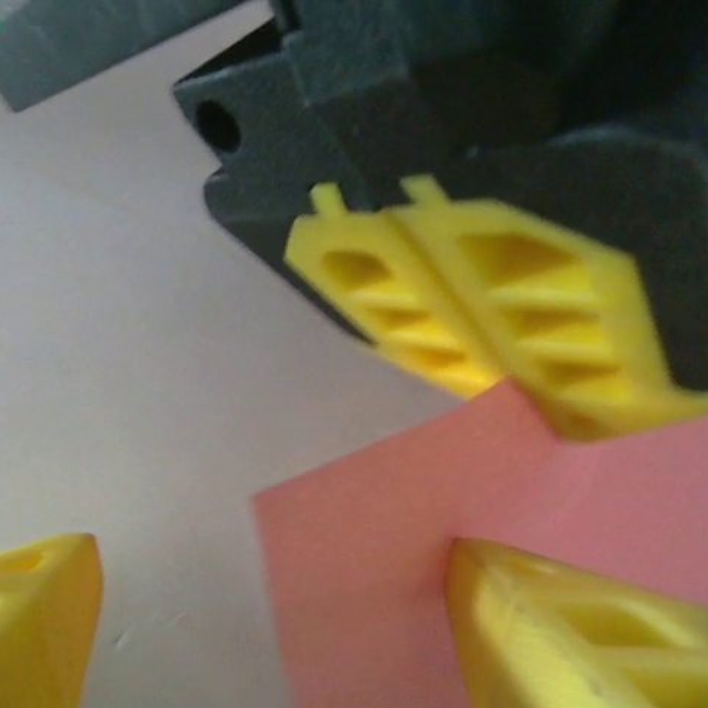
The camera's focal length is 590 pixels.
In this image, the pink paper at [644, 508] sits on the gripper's right.
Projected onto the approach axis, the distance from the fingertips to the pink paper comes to 31 millimeters.
